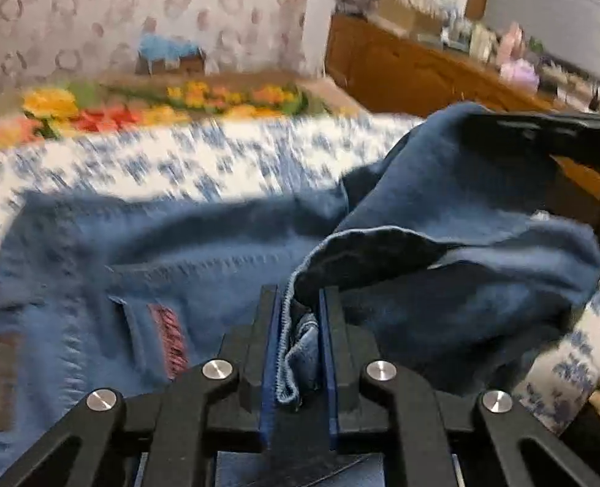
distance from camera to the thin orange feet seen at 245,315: not in frame
camera-to-red label distance: 197 millimetres
measured distance the cluttered wooden dresser seen at 432,71 to the surface at 540,12: 719 millimetres
blue-and-white floral cover position in the image: 198,162
